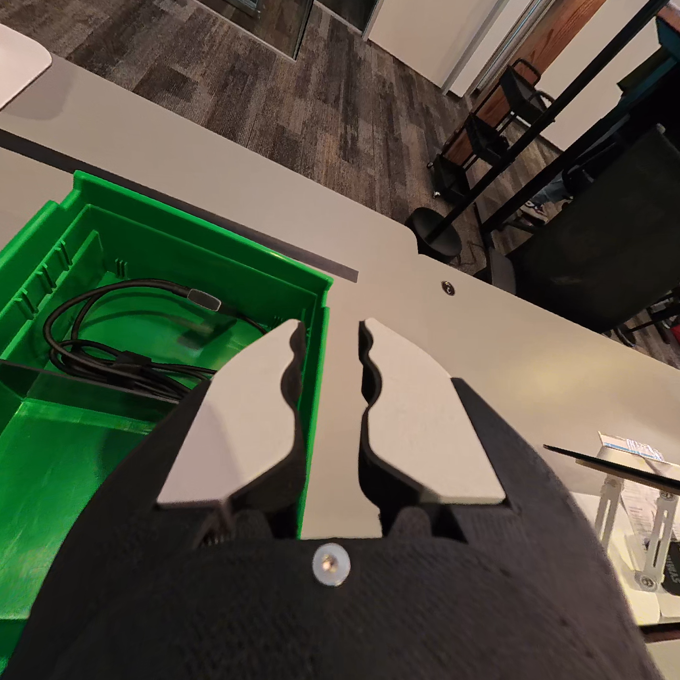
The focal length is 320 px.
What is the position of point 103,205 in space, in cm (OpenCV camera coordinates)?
(-18.8, -10.6, 25.1)

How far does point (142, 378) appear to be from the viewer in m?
0.258

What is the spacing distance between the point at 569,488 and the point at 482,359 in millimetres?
249

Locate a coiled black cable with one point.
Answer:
[91,356]

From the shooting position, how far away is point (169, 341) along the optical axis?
30.7 cm

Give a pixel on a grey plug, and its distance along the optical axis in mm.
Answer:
[204, 301], 212 mm

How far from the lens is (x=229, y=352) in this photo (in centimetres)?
32.9

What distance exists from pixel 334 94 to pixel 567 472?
262.3 cm

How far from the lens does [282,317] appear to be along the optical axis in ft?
1.149

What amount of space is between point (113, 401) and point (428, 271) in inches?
21.50

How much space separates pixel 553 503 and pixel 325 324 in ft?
0.736

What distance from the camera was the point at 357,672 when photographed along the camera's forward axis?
4.0 centimetres

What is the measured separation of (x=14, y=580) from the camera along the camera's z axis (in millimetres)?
199

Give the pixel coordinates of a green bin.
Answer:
(322, 295)

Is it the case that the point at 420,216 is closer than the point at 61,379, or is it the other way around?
the point at 61,379

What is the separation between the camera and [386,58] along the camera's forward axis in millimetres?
3072

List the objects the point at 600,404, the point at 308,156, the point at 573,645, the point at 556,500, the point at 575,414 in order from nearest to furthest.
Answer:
the point at 573,645, the point at 556,500, the point at 575,414, the point at 600,404, the point at 308,156

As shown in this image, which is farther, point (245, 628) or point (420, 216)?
point (420, 216)

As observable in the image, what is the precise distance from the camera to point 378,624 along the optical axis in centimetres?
4.4

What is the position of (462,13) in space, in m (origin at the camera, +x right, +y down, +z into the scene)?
(1.105, -2.948, 2.908)
